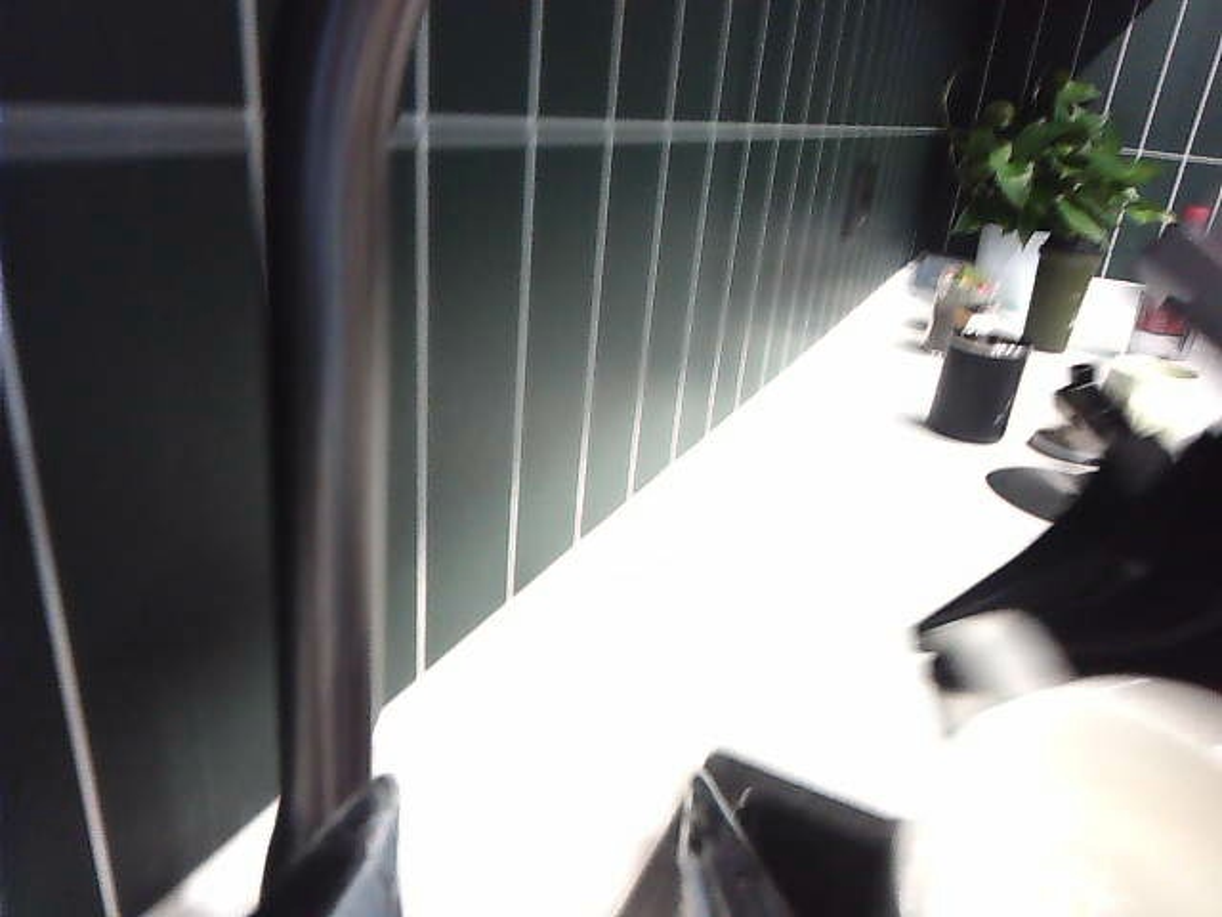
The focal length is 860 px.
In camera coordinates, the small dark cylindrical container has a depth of 905 mm.
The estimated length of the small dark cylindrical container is 113 mm.
